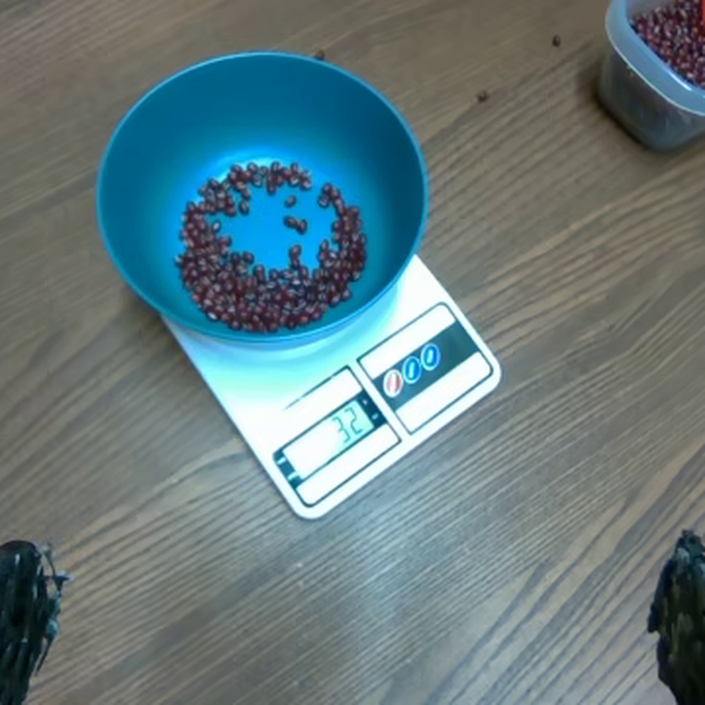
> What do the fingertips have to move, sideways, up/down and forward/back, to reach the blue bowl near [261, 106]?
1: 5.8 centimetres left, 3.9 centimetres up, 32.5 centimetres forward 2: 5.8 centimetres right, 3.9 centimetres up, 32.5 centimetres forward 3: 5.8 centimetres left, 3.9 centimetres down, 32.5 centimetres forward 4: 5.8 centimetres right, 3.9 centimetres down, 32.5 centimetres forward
1
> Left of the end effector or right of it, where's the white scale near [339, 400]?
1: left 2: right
1
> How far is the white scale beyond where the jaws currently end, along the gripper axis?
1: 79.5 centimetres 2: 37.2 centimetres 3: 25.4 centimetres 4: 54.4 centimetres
3
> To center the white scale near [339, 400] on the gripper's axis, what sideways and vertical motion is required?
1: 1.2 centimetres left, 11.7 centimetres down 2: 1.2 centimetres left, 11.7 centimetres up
1
